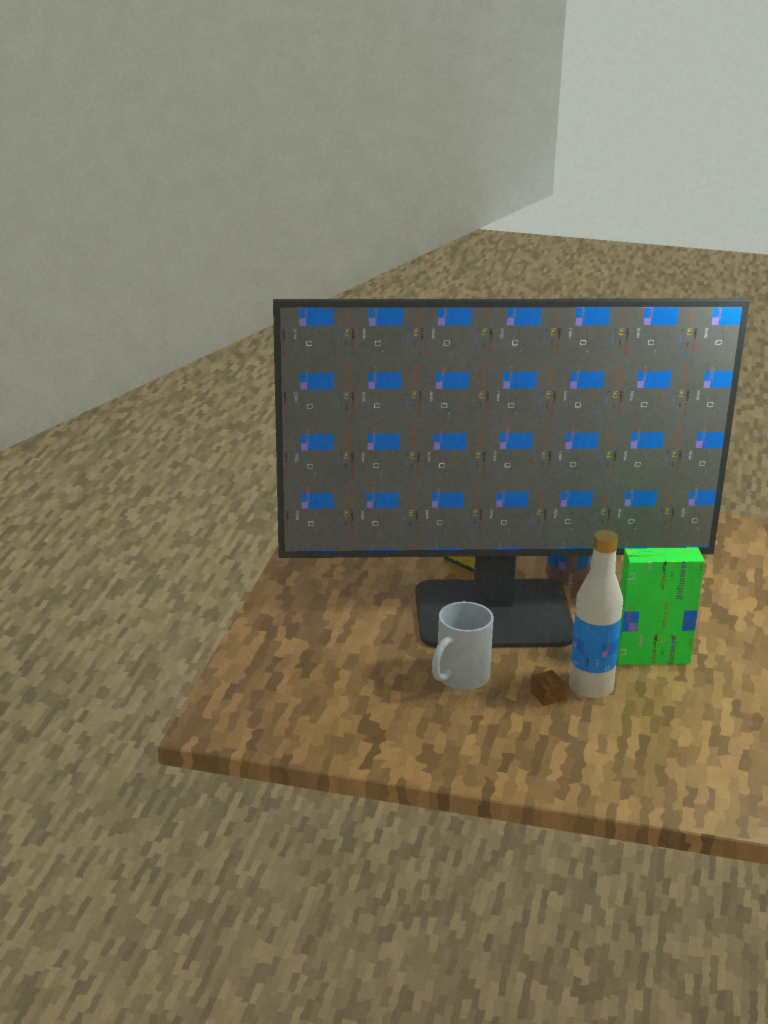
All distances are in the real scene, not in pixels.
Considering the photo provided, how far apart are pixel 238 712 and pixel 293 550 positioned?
0.848 feet

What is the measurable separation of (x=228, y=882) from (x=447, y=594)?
3.528ft

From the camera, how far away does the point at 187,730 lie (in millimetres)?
1893

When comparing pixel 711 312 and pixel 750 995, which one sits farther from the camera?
pixel 750 995

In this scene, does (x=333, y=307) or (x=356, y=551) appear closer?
(x=333, y=307)

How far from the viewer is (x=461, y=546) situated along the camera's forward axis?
2.078m

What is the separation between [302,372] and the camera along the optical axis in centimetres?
194.0

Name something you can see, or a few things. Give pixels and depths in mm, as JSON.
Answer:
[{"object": "box", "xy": [659, 605], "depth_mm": 1991}, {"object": "bottle", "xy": [597, 622], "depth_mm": 1910}]

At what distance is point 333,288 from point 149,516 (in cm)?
185.5

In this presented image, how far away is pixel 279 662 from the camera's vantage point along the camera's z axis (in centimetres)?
202.9

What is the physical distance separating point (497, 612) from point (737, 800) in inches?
18.74

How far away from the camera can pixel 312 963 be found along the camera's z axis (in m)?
2.768

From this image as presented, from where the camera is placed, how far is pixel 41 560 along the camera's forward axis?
4.031 m

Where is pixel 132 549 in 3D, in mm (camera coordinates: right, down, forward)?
(-694, 103, 4090)

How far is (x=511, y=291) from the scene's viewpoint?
5.907 m

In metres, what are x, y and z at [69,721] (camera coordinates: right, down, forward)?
(-0.722, 0.481, 3.405)

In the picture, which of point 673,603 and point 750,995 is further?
point 750,995

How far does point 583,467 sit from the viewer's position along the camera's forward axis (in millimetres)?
2026
